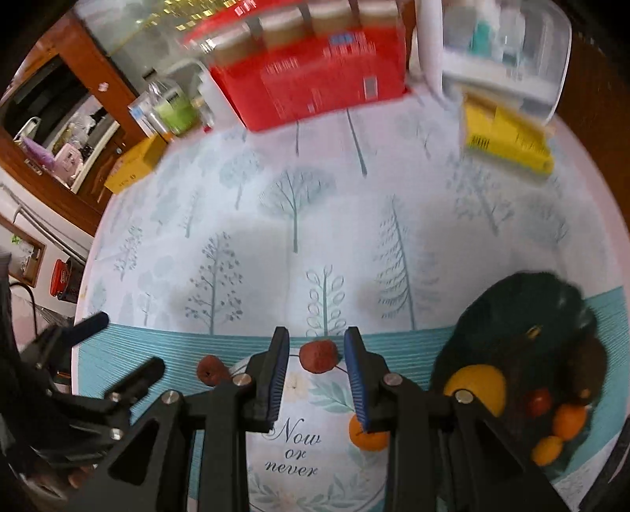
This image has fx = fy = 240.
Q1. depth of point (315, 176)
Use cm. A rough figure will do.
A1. 28

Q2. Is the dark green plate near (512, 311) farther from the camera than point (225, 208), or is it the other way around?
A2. point (225, 208)

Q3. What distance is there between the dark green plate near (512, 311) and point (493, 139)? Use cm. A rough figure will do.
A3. 20

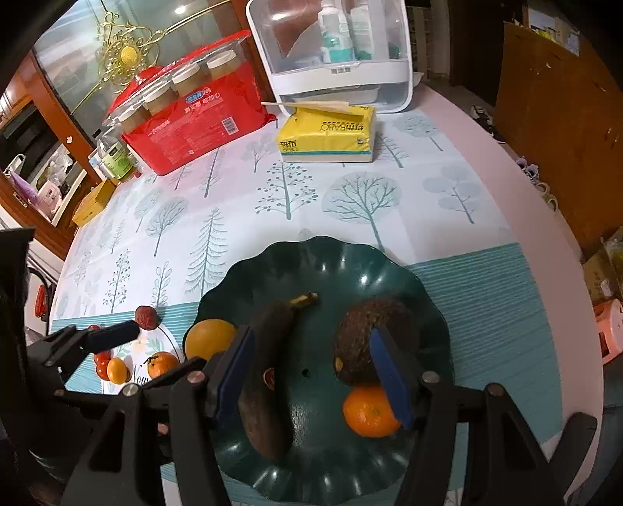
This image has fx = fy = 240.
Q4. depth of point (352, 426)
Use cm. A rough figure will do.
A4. 14

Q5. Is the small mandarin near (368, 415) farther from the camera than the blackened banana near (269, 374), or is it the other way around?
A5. blackened banana

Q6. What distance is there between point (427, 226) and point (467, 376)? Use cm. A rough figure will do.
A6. 16

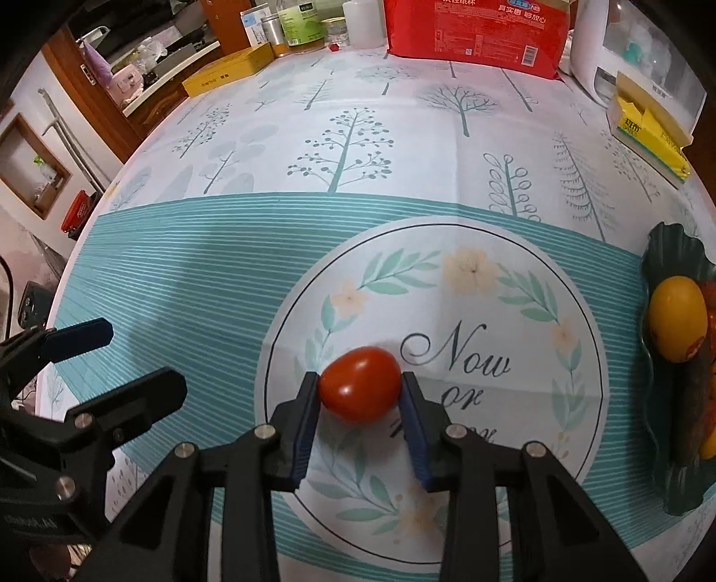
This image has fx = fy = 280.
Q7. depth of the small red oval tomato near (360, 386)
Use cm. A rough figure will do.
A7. 10

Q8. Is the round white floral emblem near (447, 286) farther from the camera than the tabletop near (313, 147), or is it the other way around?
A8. tabletop

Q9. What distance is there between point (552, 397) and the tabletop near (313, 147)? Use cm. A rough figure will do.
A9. 25

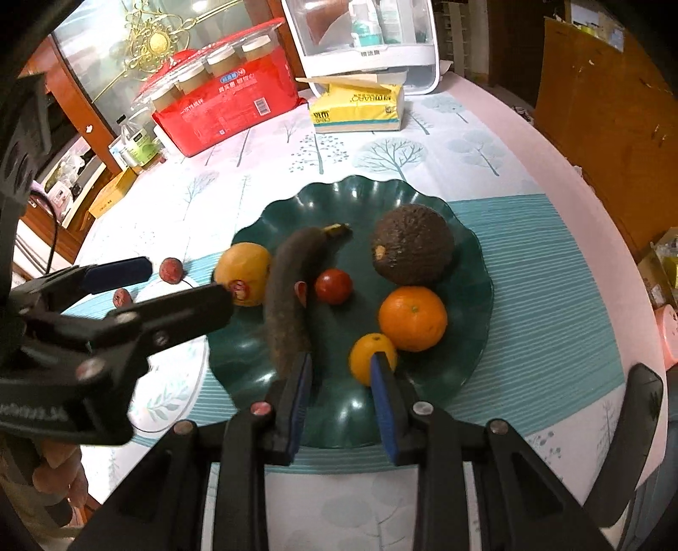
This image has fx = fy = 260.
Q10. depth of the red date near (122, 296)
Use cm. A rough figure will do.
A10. 26

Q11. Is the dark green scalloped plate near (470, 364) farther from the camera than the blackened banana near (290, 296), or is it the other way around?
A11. blackened banana

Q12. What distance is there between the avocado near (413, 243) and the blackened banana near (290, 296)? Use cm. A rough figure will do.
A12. 9

